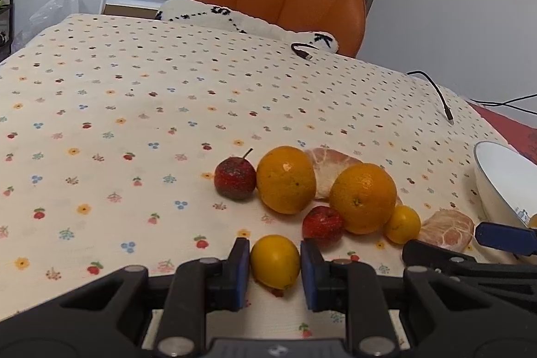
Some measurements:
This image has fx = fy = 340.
What translation vector, in centimeters, points from the camera to the small yellow citrus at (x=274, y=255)? Axes: x right, y down, z forward. -> (-0.1, 3.9, 14.5)
